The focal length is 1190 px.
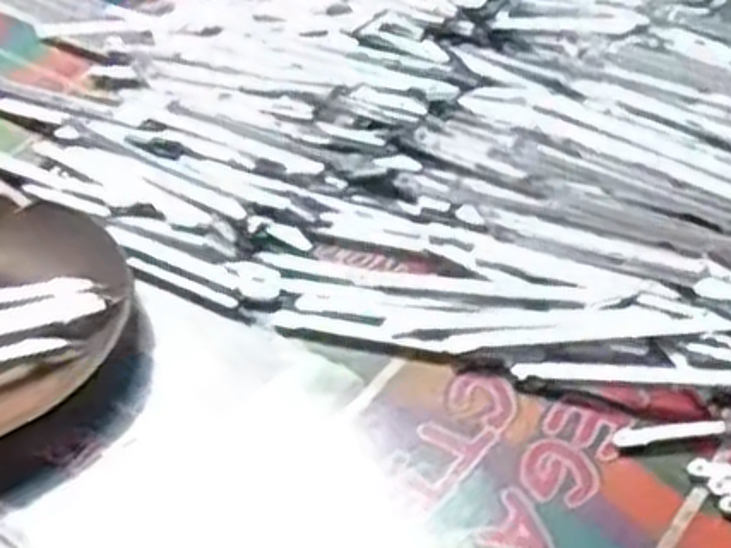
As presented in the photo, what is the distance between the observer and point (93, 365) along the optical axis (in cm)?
38.1

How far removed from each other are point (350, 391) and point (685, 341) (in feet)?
0.350

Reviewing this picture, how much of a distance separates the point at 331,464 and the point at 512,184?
12.0 cm

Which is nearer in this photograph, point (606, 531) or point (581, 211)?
point (606, 531)

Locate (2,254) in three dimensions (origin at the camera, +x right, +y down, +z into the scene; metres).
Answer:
(-0.124, -0.006, 0.423)

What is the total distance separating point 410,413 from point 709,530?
98mm

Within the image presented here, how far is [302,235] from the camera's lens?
0.427 meters

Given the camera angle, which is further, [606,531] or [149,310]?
[149,310]

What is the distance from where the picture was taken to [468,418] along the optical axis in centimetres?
36.7

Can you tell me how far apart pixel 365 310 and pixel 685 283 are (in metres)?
0.106

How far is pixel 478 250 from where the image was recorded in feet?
1.324

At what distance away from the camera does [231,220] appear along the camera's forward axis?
42.4 cm

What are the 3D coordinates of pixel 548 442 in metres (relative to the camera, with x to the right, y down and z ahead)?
(0.056, 0.051, 0.357)

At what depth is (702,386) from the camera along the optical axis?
1.158 ft

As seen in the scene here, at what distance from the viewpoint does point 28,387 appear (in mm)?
380

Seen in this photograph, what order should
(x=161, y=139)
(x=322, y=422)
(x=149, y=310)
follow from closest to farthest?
(x=322, y=422) → (x=149, y=310) → (x=161, y=139)

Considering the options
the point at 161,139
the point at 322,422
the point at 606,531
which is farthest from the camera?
the point at 161,139

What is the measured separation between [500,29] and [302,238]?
118mm

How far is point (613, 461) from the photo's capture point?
1.148 feet

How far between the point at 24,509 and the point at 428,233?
0.518 feet

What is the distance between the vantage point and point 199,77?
46.9 cm

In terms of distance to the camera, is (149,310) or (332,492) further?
(149,310)

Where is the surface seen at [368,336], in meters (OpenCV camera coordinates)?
(0.001, 0.021, 0.391)
